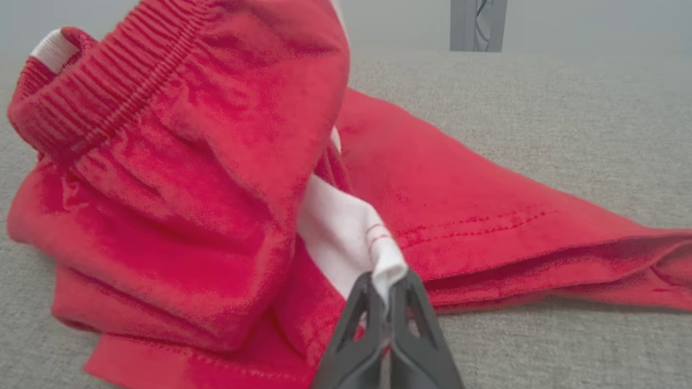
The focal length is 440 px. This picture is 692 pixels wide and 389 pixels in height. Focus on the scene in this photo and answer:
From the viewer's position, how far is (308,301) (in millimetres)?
115

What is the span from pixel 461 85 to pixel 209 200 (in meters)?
0.192

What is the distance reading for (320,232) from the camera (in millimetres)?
114

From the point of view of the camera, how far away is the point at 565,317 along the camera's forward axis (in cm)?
12.3

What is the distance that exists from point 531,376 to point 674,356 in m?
0.041

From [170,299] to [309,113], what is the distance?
0.181 feet

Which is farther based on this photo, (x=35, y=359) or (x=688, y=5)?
(x=688, y=5)

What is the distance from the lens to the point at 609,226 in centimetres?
11.6

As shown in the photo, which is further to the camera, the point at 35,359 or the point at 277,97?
the point at 35,359

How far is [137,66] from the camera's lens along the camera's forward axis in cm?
11.8

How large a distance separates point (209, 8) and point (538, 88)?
0.197 metres

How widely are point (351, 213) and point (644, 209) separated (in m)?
0.120

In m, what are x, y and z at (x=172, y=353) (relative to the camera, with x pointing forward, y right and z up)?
(0.116, -0.046, -0.043)

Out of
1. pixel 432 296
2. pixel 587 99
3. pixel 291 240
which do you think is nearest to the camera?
pixel 291 240

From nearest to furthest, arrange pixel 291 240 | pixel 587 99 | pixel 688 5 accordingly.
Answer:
pixel 291 240, pixel 587 99, pixel 688 5

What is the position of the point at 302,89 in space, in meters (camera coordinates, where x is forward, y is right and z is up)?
(0.111, -0.010, 0.025)

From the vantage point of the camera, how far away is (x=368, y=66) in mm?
305

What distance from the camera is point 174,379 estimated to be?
11.3cm

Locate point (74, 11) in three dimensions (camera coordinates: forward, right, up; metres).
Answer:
(0.713, -0.405, 0.273)

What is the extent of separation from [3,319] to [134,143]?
91 mm

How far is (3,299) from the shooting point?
0.160m

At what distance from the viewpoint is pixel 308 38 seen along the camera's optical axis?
112 mm
